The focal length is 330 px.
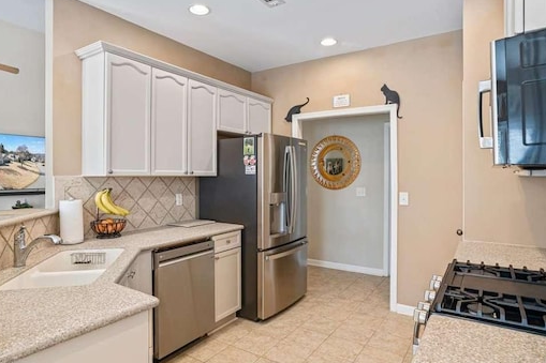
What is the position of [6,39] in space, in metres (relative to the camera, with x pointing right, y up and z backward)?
(-3.54, 1.90, -4.21)

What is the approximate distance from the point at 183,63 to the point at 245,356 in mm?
2791

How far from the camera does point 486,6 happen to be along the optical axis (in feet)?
7.61

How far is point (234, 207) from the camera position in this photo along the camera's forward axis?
322cm

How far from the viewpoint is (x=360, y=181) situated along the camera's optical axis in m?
4.77

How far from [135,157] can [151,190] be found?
535 millimetres

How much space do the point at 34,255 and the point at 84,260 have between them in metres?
0.28

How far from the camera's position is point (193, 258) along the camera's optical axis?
2579 mm

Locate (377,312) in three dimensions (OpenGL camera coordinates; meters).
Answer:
(1.03, -1.30, -3.38)

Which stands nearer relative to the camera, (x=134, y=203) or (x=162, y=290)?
(x=162, y=290)

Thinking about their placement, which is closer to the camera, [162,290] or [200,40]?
[162,290]

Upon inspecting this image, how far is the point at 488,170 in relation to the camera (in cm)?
227

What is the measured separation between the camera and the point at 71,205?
2.25m

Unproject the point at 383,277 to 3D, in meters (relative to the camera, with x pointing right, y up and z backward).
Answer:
(1.47, -1.29, -4.53)

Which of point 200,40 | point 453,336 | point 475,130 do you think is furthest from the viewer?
point 200,40

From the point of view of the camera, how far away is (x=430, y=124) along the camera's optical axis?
3.22 metres

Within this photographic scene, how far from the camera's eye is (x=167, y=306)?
7.82 feet

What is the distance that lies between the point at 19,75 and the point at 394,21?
4.81 m

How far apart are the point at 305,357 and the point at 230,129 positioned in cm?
223

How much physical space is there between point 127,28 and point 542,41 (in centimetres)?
289

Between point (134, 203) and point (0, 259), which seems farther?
point (134, 203)

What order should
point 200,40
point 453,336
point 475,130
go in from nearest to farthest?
point 453,336
point 475,130
point 200,40

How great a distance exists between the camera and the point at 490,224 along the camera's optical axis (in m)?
2.27
